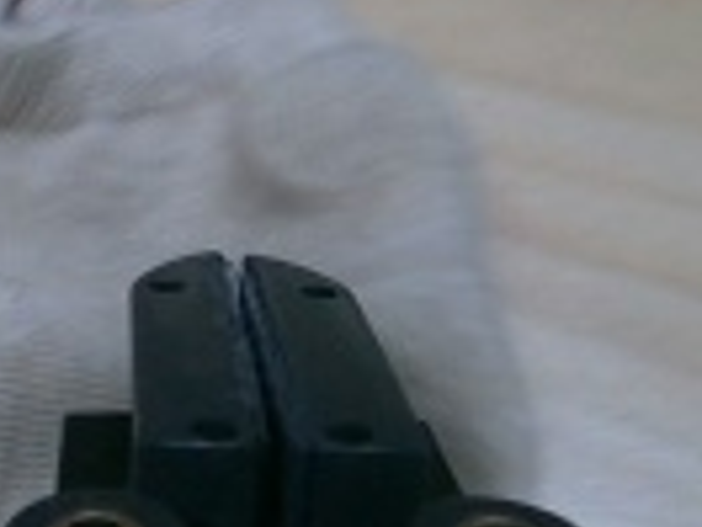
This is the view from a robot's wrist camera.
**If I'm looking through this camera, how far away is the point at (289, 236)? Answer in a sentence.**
Measured from the camera, the point at (289, 236) is 11 cm away.

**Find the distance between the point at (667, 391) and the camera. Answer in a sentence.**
The camera is separated from the point at (667, 391) by 13 cm.

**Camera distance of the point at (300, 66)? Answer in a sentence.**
The estimated depth of the point at (300, 66) from the camera is 12 cm.

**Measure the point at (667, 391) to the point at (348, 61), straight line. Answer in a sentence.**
The 3D distance between the point at (667, 391) and the point at (348, 61) comes to 5 cm.

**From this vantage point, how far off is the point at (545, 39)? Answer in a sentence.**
Along the camera's viewing axis, the point at (545, 39) is 15 cm out.

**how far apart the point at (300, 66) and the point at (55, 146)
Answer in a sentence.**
Between the point at (300, 66) and the point at (55, 146), the distance is 3 cm.

